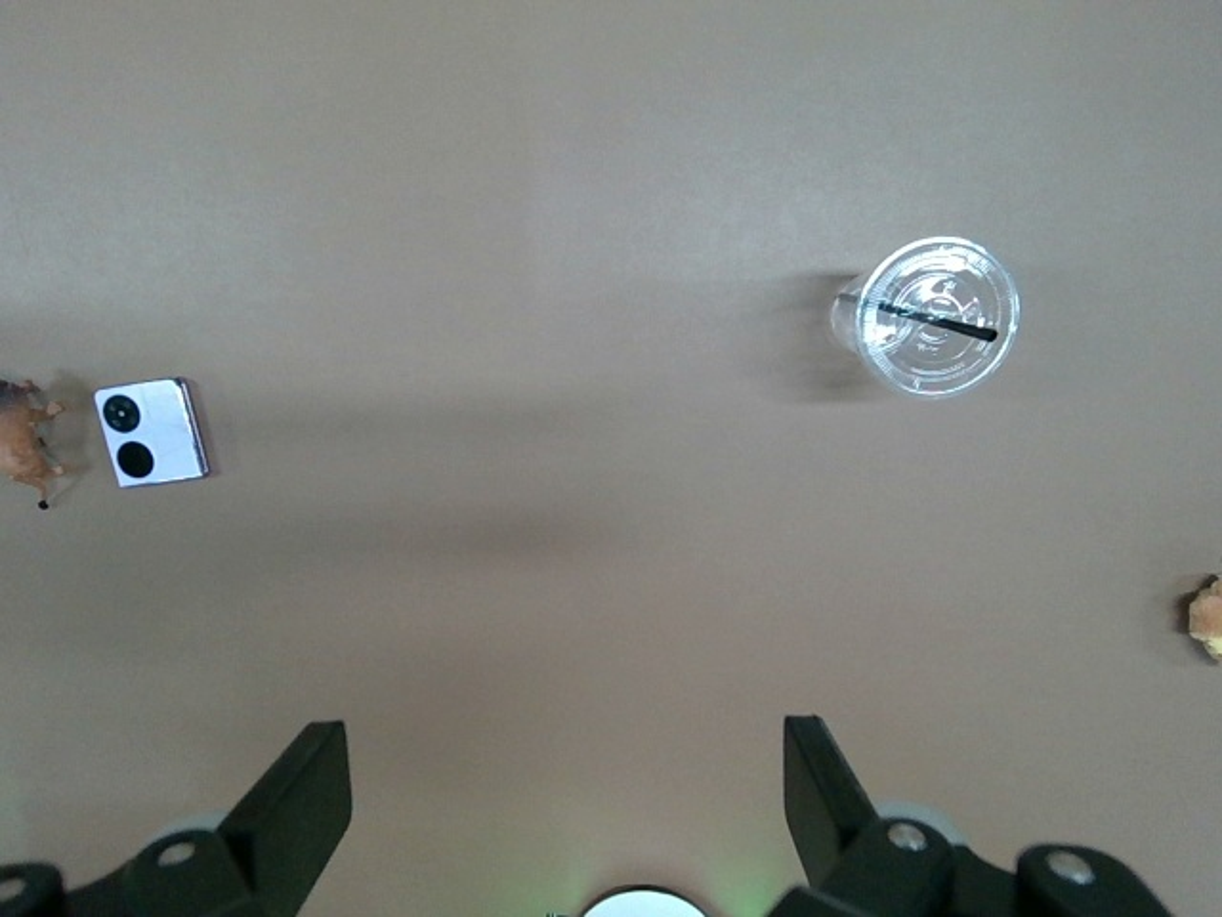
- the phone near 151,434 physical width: 0.082 meters
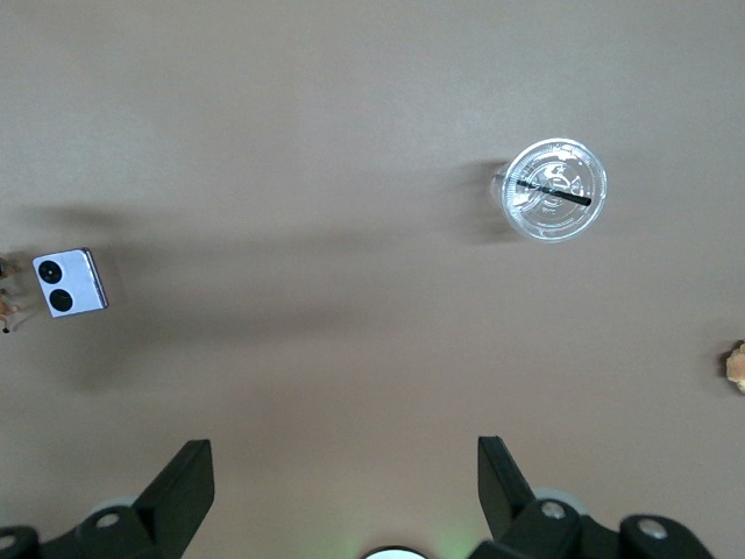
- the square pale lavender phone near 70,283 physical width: 0.081 meters
